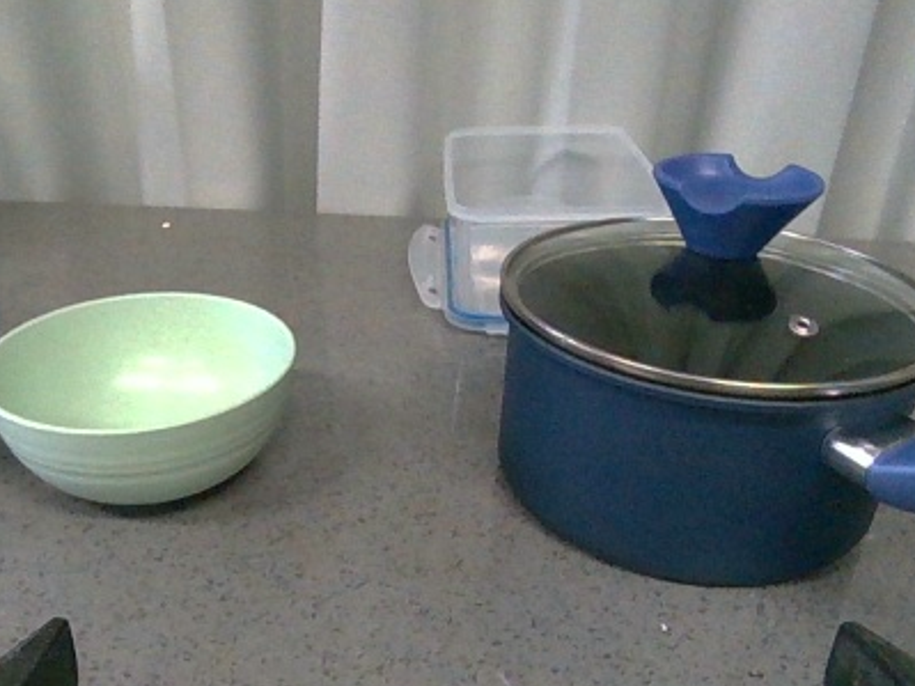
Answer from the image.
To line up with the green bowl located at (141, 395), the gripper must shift left.
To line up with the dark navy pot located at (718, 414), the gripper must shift right.
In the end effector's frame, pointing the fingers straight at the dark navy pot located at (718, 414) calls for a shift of 11.1 centimeters right and 7.4 centimeters down.
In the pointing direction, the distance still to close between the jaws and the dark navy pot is 19.0 centimeters.
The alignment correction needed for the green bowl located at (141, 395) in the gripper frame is 11.5 centimeters left and 13.3 centimeters down.
